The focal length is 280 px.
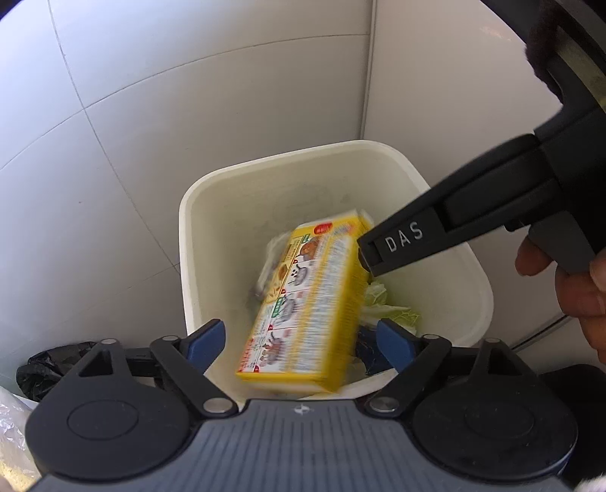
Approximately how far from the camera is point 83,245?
0.293 m

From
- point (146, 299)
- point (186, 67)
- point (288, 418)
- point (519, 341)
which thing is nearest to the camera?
point (288, 418)

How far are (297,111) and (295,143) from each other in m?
0.048

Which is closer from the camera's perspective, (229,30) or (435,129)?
(229,30)

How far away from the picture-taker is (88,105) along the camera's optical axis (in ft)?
0.608

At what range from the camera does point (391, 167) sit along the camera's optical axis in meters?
0.236

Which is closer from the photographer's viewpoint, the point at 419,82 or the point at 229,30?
the point at 229,30

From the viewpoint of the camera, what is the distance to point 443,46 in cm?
18.8

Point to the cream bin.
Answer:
(197, 212)

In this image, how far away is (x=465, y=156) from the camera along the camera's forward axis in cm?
24.2

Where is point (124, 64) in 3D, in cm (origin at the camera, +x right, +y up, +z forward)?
(-16.3, 18.0, 17.8)

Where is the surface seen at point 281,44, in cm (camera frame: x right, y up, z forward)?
(-1.9, 23.0, 24.1)

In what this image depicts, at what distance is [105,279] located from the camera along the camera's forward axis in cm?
35.5

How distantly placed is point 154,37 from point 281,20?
13.1 cm

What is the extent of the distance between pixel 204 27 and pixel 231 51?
0.041 metres

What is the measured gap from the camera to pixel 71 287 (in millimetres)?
324

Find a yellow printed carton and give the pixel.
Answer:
(303, 303)

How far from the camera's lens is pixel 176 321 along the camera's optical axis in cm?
51.9

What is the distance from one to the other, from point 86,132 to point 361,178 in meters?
0.286
